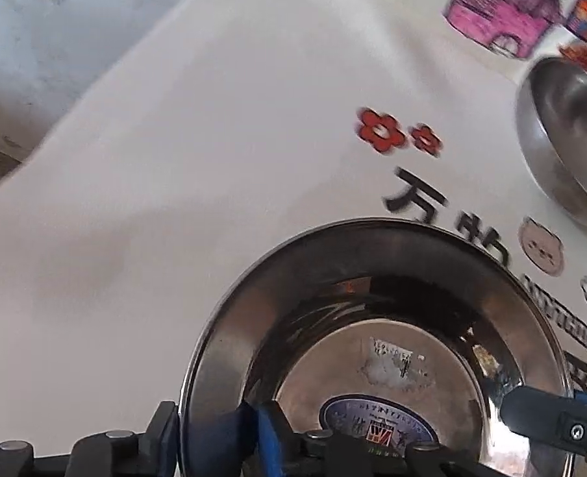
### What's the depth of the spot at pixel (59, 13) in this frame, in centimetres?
It's roughly 47.6 cm from the lens.

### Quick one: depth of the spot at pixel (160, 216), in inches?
Approximately 8.8 in.

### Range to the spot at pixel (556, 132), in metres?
That's 0.291 m.

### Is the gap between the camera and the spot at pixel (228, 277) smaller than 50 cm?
Yes.

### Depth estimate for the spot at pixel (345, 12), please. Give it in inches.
About 12.7 in from the camera.

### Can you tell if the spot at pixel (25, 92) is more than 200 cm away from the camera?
No.

